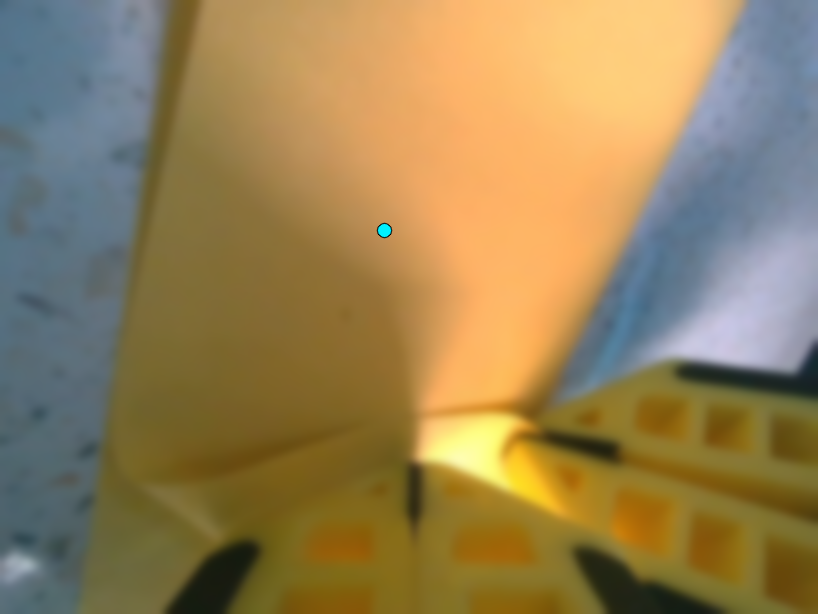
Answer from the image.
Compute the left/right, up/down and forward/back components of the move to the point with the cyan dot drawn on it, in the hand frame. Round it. Left 0 inches, up 2 inches, back 0 inches
